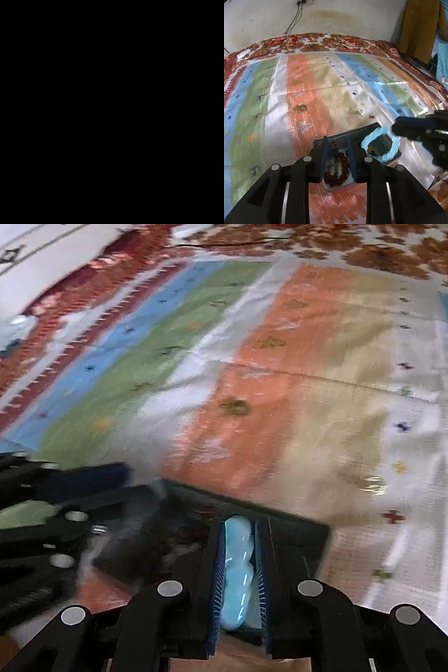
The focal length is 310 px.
What's the distance to the spot at 434,429 from the camera position, in mm? Digits only. -> 292
Depth check: which is nearer the camera, the spot at 266,497 or the spot at 5,321? -> spot at 266,497
how far away is the spot at 270,478 from the spot at 266,497
I need it in mm. Digits only. -> 22
Checking: how far is the spot at 325,309 from my camera right now, in mm? Digits only. -> 482
Which object lies further away from the lens, the spot at 43,443 or the spot at 297,300? -> spot at 297,300
If I drew a straight line from the spot at 297,300 to the spot at 5,321, how long would it be, in mm? Digits only. -> 763
Compute the depth of the spot at 270,478 in camera coordinates. I need it in mm. Digits only. -> 293
If you stretched a string from the spot at 43,443 straight to the spot at 434,429, how long would it be, in mm? Digits only. -> 485
